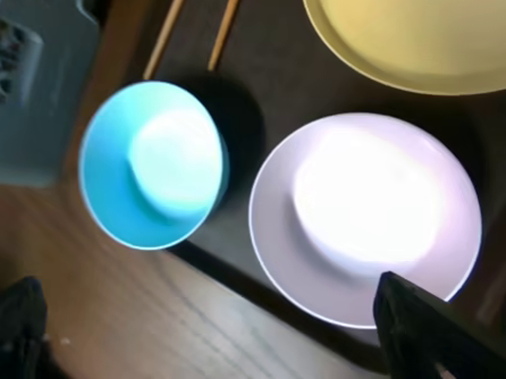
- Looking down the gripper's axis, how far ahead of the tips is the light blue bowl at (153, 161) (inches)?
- 8.3 in.
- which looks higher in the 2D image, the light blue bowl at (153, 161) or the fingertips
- The light blue bowl at (153, 161).
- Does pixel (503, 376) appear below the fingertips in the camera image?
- Yes.
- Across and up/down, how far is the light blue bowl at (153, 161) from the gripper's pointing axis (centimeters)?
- Left: 4.2 cm, then down: 4.8 cm.
